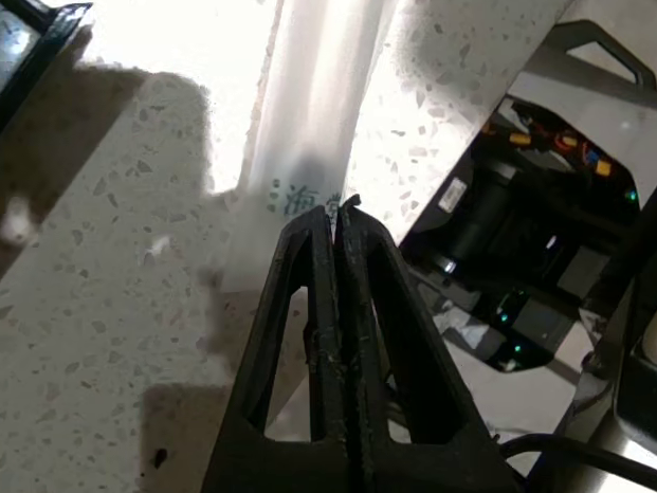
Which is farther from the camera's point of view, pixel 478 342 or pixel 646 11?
pixel 646 11

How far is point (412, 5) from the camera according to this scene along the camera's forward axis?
0.671ft

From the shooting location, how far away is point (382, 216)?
8.42 inches

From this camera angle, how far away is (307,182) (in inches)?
7.36

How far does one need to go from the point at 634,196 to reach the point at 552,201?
0.14m

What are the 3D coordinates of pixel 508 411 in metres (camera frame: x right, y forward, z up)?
(0.239, 0.940, -0.220)

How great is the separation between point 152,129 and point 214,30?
32mm

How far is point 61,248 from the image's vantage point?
7.41 inches

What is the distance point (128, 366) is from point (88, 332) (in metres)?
0.02

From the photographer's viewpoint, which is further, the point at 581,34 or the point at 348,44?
the point at 581,34

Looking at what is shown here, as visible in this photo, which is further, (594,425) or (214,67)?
(594,425)

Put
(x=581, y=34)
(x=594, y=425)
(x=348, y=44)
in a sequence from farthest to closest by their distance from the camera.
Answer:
(x=581, y=34) > (x=594, y=425) > (x=348, y=44)

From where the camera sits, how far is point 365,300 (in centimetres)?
10.6

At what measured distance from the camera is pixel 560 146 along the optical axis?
3.100ft

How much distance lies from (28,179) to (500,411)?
2.800ft

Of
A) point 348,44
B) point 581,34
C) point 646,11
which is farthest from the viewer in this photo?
point 646,11

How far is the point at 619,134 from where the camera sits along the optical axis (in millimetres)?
945

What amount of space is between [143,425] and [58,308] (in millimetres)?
44

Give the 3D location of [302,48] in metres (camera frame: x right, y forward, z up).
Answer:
(-0.008, 0.189, 0.054)

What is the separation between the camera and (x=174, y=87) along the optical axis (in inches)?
7.43

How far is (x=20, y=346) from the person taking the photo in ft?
0.62

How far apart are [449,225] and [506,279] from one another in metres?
0.10

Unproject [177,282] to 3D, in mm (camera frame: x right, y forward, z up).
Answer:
(-44, 199, -11)
